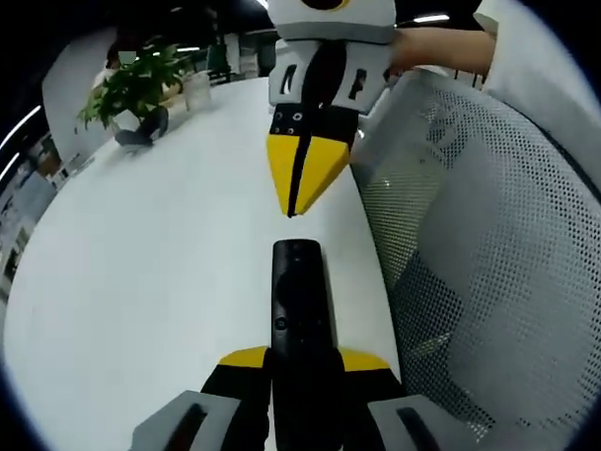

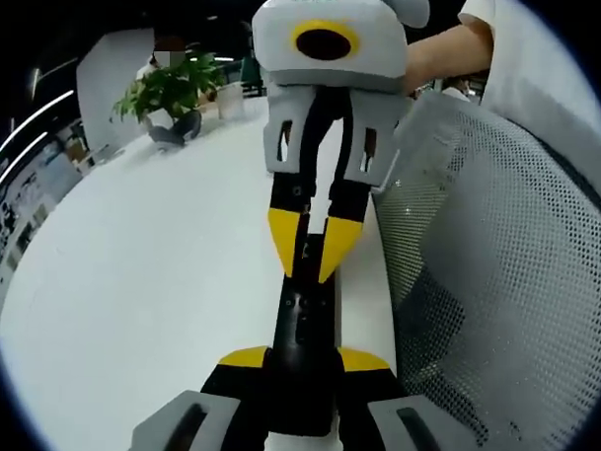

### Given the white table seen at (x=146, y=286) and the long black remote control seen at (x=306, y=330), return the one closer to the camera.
The long black remote control.

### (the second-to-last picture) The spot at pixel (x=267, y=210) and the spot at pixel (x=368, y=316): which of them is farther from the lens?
The spot at pixel (x=267, y=210).

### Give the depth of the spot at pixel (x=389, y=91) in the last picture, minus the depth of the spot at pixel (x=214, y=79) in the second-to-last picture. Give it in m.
-1.938 m.

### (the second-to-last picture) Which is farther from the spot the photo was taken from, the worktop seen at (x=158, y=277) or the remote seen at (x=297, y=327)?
The worktop.

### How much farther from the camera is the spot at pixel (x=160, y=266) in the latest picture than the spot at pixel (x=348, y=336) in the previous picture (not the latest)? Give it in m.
0.053 m.

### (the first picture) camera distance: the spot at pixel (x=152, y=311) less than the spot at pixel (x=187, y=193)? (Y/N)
Y.

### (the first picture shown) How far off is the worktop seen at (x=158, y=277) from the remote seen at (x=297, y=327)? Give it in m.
0.145 m.

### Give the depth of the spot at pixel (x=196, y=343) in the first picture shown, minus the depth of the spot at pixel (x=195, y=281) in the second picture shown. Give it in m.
-0.045 m.

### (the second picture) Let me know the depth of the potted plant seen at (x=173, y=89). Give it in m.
0.425 m.

